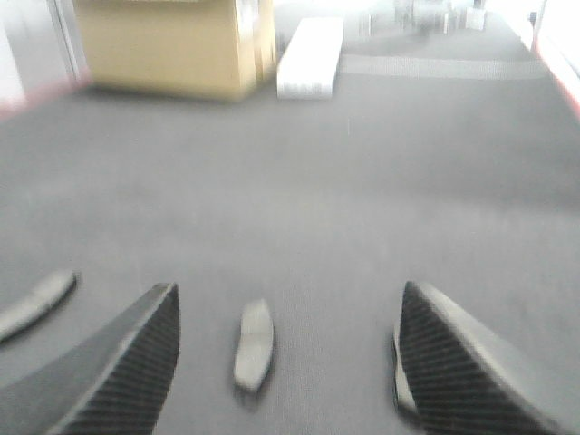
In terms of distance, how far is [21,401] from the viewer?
7.0 cm

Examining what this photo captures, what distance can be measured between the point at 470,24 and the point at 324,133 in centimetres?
111.2

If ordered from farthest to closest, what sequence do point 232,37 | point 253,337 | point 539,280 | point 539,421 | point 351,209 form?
point 232,37
point 351,209
point 539,280
point 253,337
point 539,421

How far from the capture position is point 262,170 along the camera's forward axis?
0.76 metres

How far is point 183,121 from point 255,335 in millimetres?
627

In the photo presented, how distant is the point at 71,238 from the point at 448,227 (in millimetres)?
505

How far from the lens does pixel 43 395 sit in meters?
0.07

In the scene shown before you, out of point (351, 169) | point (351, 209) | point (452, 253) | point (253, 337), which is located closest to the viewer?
point (253, 337)

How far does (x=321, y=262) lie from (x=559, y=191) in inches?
15.40

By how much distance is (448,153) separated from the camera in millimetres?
793

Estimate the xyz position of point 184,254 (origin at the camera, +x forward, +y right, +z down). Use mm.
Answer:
(567, -133, 65)

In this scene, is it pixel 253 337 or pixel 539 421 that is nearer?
pixel 539 421

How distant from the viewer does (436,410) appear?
101 mm

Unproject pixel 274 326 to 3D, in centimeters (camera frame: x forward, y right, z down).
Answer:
(46.2, -1.6, 12.8)

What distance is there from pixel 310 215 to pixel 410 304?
0.52 meters

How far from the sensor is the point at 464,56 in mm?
1290

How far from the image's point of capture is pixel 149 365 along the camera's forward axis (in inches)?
3.94

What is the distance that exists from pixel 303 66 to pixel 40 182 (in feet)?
2.15

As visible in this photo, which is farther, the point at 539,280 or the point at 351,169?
the point at 351,169

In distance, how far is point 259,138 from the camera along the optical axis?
0.87 metres

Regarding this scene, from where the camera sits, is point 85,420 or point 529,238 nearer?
point 85,420

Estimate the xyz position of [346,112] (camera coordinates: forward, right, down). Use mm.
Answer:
(974, 124, -196)

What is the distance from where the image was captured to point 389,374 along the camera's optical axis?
1.340 ft
